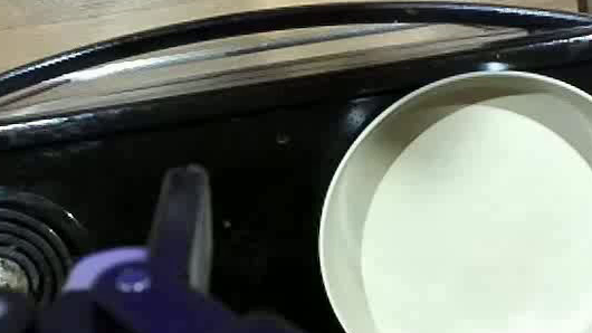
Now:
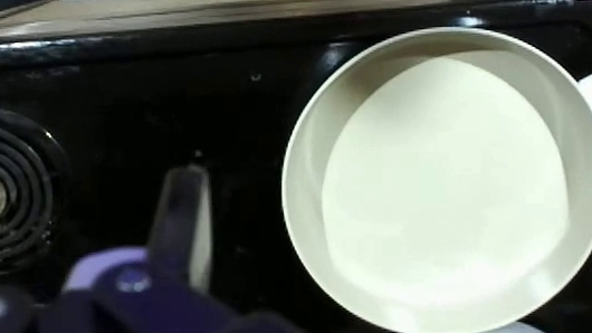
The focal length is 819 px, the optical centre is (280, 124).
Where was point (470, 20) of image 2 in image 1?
[501, 65]
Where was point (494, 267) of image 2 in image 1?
[550, 324]
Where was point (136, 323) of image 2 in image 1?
on the gripper
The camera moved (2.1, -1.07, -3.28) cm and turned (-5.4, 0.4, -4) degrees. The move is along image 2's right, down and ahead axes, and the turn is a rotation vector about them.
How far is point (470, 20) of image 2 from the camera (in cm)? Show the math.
Same point in image 1: (501, 65)
Lens distortion: small
Without the rotation = (501, 65) rotated by (5.4, -0.4, 4) degrees = (503, 2)
Parallax in x = 503 - 470 = 33 px
Pixels from centre = 503 - 280 = 223 px
Depth = (focal length × move right - pixels from centre × move ahead) / parallax = (819 × 2.1 - 223 × (-3.28)) / 33 = (1719.9 - (-731.44)) / 33 = 2451.34 / 33 = 74.3 cm
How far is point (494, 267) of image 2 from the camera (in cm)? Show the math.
Same point in image 1: (550, 324)
Lens distortion: small
Without the rotation = (550, 324) rotated by (5.4, -0.4, 4) degrees = (527, 261)
Parallax in x = 527 - 494 = 33 px
Pixels from centre = 527 - 280 = 247 px
Depth = (focal length × move right - pixels from centre × move ahead) / parallax = (819 × 2.1 - 247 × (-3.28)) / 33 = (1719.9 - (-810.16)) / 33 = 2530.06 / 33 = 76.7 cm
